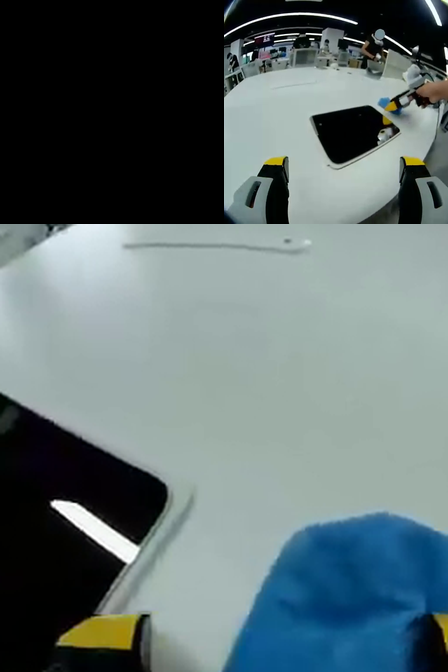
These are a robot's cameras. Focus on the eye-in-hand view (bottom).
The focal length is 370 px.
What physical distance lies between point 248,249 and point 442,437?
0.324 meters

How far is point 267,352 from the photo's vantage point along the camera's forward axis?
236mm

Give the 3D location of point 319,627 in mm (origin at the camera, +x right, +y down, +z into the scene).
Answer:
(30, 60, 109)

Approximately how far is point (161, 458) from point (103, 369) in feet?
0.360

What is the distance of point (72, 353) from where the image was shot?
28.7cm

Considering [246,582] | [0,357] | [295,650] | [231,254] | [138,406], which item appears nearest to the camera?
[295,650]

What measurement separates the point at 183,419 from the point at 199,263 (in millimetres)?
252

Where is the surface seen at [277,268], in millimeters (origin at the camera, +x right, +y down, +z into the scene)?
(49, -177, 330)

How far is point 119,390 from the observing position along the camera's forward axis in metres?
0.237

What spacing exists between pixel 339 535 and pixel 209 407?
0.369 feet

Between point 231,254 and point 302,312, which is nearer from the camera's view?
point 302,312

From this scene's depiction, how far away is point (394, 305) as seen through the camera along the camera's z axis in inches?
10.10

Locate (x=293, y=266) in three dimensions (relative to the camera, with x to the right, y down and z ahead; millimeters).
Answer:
(64, -180, 329)

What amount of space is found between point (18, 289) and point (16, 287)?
0.061 ft

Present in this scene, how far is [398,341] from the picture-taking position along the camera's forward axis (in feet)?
0.732

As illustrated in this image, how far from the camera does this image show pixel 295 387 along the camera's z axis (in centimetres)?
20.8

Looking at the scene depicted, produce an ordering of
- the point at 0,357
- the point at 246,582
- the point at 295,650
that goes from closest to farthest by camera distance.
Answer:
the point at 295,650 → the point at 246,582 → the point at 0,357

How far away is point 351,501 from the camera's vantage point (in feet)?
0.502

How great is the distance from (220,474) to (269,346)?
0.348 feet

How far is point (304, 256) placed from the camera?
346 mm

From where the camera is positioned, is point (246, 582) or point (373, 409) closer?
point (246, 582)

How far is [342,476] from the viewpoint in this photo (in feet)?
0.534
